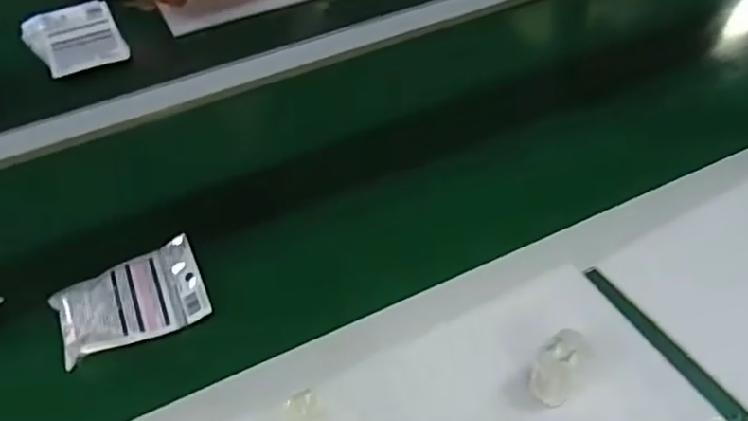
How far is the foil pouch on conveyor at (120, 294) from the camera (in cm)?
57.3
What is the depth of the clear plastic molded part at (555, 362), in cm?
46.7
